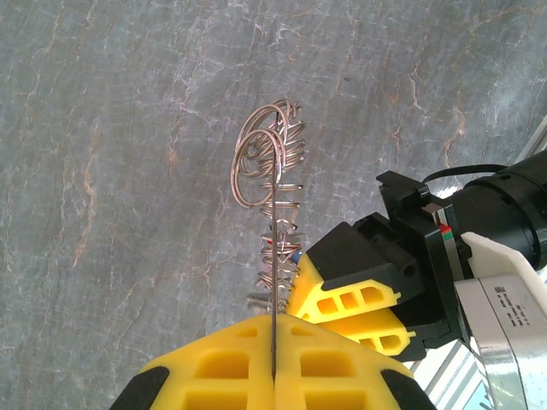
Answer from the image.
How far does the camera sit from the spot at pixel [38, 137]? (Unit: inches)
Roughly 17 inches from the viewpoint.
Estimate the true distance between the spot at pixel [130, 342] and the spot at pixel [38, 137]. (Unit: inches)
~11 inches
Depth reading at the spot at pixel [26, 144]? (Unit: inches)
Approximately 17 inches.
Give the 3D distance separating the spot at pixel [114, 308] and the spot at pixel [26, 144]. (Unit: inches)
The distance is about 9 inches.
